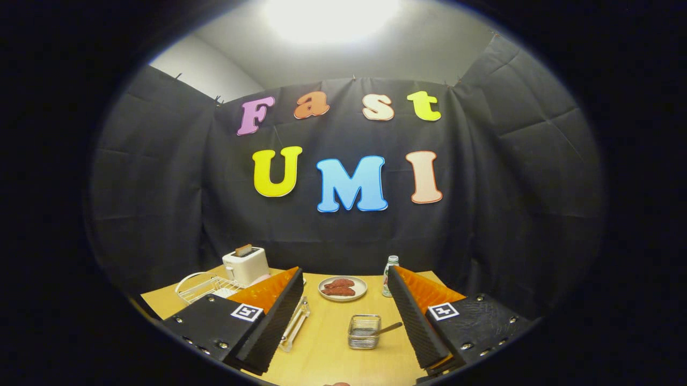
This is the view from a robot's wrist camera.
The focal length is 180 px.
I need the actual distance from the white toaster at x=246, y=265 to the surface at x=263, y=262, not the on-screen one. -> approximately 14.5 cm
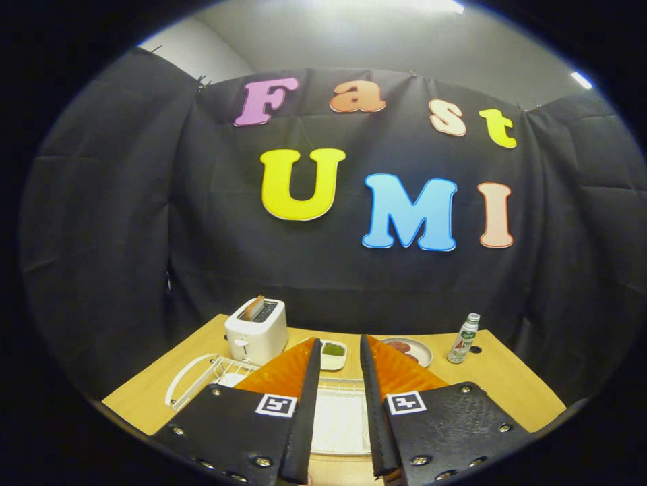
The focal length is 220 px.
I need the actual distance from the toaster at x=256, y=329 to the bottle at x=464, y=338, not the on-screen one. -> approximately 55.9 cm
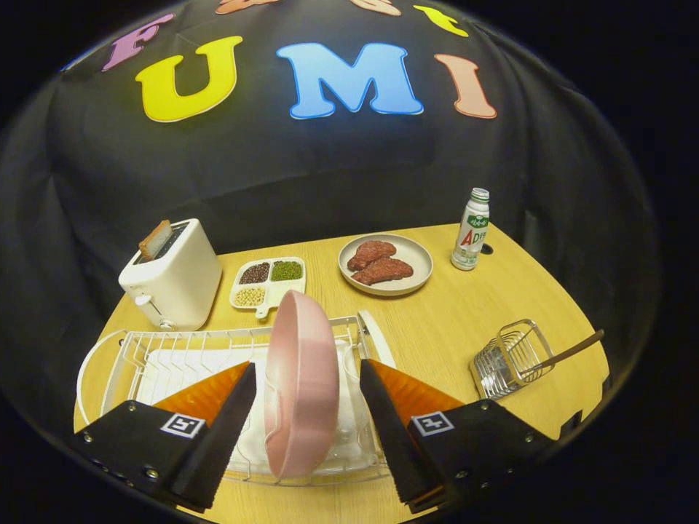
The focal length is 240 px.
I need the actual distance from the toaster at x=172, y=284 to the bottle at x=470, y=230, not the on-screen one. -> approximately 55.1 cm
